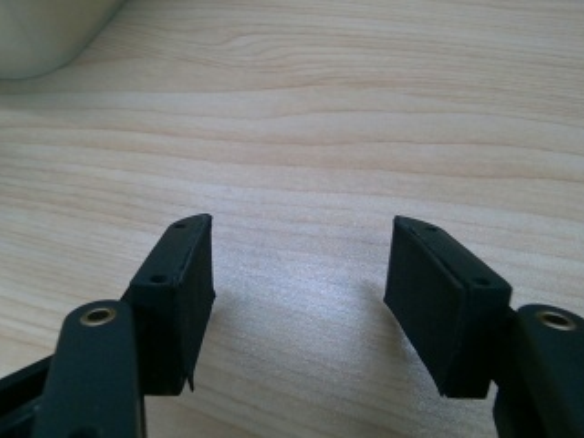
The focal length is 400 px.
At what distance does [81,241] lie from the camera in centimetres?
12.2

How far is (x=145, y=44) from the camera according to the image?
0.575 feet

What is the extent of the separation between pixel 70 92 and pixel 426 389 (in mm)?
168

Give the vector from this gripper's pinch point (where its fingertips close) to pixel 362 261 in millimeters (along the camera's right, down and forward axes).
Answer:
(19, 6, 8)

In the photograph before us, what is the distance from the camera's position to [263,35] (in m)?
0.180

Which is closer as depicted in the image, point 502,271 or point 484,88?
point 502,271

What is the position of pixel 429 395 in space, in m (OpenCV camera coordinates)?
(0.035, 0.044, 0.102)

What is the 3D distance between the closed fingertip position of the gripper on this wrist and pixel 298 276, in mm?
12

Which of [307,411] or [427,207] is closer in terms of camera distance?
[307,411]

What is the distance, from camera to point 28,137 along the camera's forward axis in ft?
0.473

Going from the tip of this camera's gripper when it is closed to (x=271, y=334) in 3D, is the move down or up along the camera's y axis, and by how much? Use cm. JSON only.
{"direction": "down", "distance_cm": 2.5}

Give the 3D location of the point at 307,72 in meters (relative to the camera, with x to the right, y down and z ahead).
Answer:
(0.006, -0.062, 0.167)

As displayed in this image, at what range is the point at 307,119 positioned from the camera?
0.500 ft

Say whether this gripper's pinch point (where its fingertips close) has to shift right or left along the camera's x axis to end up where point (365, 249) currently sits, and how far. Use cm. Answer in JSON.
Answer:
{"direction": "right", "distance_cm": 2.1}

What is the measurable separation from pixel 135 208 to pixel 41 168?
0.042m

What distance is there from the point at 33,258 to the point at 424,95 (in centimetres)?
15.2

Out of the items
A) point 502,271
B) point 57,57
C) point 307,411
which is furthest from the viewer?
point 57,57

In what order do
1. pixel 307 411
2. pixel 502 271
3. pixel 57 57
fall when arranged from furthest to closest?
1. pixel 57 57
2. pixel 502 271
3. pixel 307 411

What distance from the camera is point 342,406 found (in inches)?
3.92

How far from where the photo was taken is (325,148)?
145 mm

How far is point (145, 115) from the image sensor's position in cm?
15.2

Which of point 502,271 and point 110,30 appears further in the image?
point 110,30

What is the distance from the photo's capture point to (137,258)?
0.119 metres

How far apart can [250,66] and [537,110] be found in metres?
0.115

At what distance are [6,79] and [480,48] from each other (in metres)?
0.206

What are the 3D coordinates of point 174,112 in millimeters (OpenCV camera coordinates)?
(-46, -42, 153)
